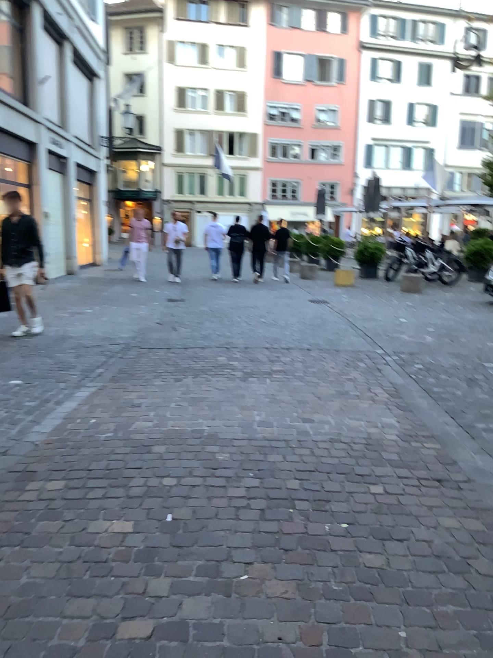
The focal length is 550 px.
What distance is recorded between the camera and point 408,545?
7.57 ft

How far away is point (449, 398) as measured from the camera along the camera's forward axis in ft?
14.8

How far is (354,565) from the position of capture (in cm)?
215

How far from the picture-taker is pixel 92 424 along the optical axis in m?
3.78

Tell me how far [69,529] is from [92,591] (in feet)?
1.61

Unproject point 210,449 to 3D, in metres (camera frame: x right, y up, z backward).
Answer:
(-0.21, -0.77, -3.29)

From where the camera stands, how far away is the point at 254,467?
3.03m

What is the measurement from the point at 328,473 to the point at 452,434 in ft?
3.84

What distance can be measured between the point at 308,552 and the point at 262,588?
31 centimetres

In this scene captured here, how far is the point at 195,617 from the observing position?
6.06 ft

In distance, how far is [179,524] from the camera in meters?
2.43

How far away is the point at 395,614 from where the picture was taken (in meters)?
1.88

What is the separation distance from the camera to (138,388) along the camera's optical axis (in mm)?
4602

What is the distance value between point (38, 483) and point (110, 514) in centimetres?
60

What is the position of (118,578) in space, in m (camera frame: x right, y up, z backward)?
(-0.48, -0.96, -2.05)

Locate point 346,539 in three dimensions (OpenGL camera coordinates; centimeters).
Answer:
(43, -92, -233)
